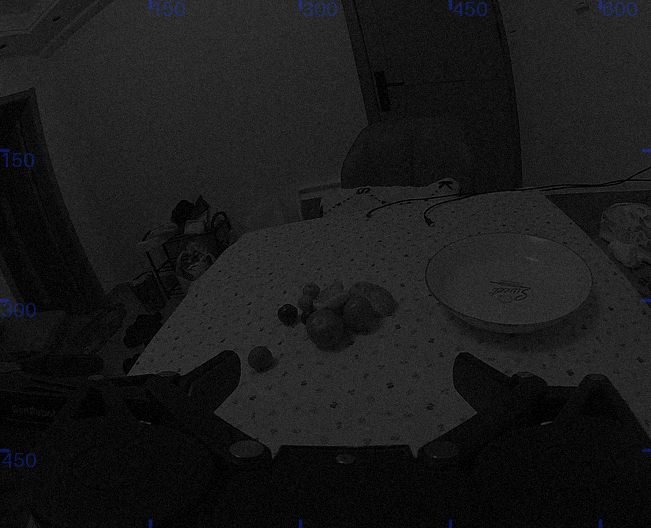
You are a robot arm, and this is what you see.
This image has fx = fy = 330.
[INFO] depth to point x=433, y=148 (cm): 102
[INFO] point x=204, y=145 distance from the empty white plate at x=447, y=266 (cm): 196
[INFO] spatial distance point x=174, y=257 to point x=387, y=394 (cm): 221
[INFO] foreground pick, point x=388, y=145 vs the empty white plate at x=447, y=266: empty white plate at x=447, y=266
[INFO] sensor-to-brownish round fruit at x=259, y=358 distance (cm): 35
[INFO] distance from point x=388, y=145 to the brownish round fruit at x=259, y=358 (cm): 96
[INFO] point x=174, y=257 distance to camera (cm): 219
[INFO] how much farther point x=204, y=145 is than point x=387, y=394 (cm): 166
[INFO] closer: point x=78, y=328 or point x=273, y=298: point x=273, y=298
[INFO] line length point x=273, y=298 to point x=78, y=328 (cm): 277
